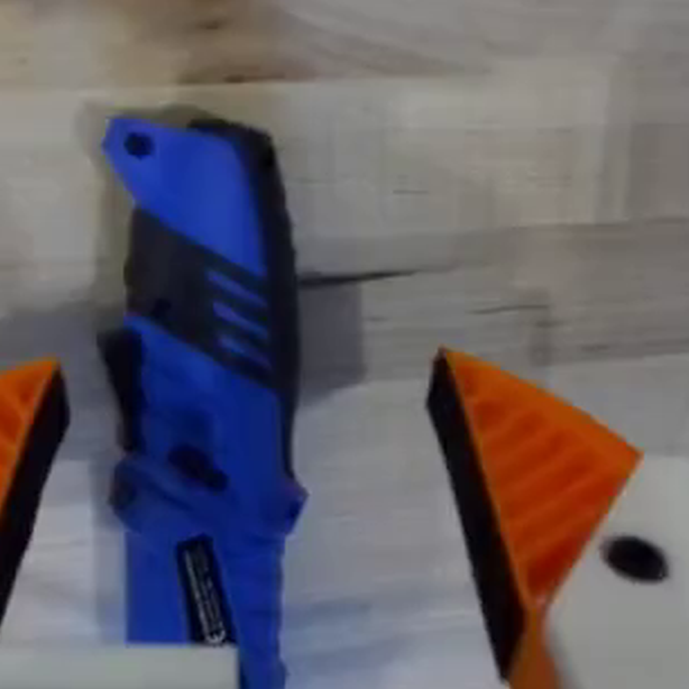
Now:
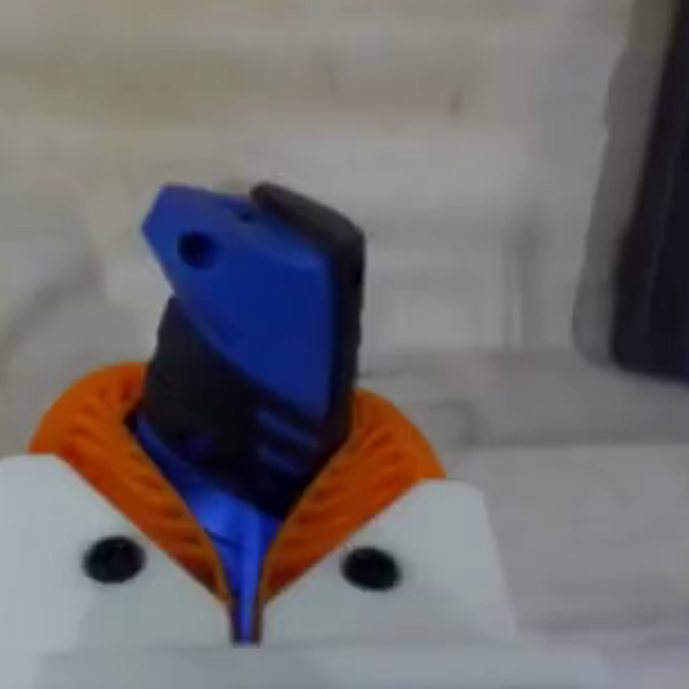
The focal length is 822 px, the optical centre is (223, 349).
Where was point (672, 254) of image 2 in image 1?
out of view
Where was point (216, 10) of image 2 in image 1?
out of view
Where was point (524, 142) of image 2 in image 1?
out of view
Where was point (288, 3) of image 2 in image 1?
out of view
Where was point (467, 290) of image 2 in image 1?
[557, 145]
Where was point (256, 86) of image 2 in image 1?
out of view
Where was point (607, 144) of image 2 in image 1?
out of view
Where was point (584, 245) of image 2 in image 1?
out of view
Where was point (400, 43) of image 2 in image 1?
out of view
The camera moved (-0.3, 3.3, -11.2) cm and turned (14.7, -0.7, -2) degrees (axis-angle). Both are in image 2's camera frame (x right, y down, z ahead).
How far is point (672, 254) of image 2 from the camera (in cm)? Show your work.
Match in image 1: out of view, so can't triangulate
Depth ≈ 33.6 cm
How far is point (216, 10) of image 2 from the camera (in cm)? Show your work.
Match in image 1: out of view, so can't triangulate
Depth ≈ 34.4 cm
